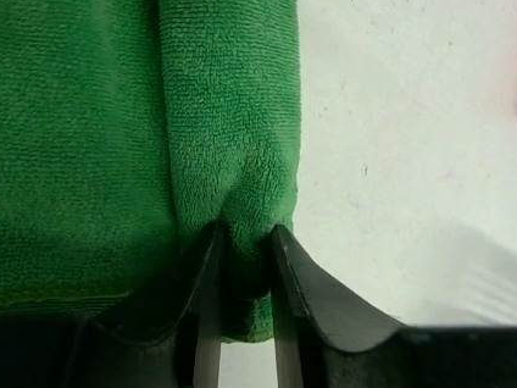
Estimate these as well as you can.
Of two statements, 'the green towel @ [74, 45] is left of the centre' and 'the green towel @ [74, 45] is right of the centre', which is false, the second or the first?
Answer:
The second.
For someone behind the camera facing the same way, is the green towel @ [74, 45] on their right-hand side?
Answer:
No.
